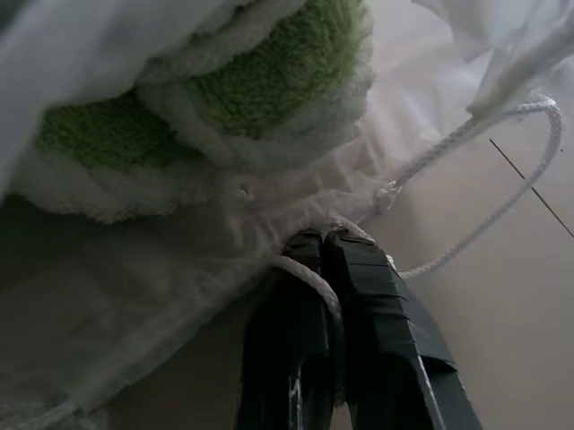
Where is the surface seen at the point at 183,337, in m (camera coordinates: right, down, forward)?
(-0.021, 0.026, 0.074)

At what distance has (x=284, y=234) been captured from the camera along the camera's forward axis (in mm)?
90

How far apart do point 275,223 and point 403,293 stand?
3.9cm

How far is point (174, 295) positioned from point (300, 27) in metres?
0.058

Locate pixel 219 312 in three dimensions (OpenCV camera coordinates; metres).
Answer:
(-0.014, 0.021, 0.077)

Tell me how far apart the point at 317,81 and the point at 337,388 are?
53 millimetres

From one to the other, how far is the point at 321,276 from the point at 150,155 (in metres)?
0.041

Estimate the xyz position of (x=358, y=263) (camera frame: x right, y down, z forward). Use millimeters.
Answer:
(15, 10, 69)

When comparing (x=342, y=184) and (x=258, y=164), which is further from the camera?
(x=342, y=184)

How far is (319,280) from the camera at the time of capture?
6.4cm

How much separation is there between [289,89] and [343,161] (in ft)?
0.169

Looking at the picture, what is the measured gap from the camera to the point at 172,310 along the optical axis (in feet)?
0.247

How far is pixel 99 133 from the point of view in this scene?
6.3 cm

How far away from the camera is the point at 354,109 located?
0.069 metres

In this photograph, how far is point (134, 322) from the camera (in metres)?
0.073

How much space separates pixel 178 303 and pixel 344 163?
63 millimetres

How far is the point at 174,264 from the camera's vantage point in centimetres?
8.2

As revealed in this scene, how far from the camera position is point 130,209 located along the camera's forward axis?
0.069 meters

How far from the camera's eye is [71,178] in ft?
0.209

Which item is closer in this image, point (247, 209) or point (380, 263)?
point (380, 263)

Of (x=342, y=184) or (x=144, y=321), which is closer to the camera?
(x=144, y=321)
